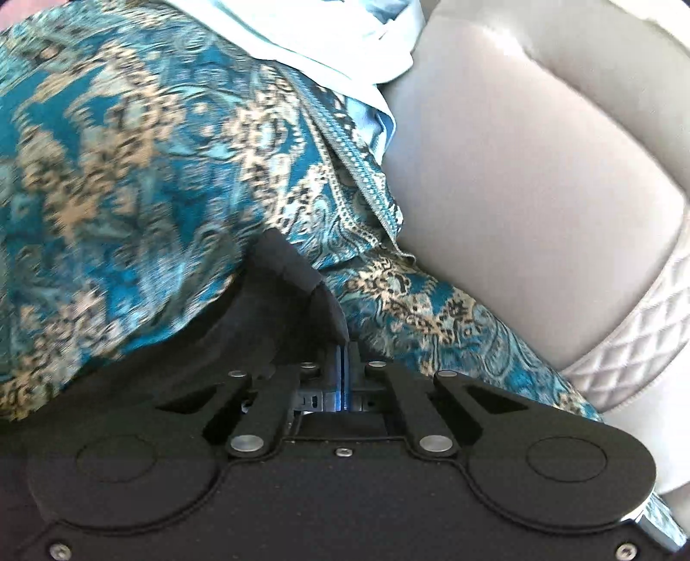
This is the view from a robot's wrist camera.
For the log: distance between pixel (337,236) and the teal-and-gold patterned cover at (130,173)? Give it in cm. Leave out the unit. 19.3
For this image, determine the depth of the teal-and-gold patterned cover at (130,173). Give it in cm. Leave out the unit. 15.8
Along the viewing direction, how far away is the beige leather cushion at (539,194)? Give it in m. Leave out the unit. 0.248
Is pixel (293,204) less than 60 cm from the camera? yes
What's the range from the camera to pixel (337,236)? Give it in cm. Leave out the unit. 30.4
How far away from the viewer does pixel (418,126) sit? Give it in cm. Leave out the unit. 28.8
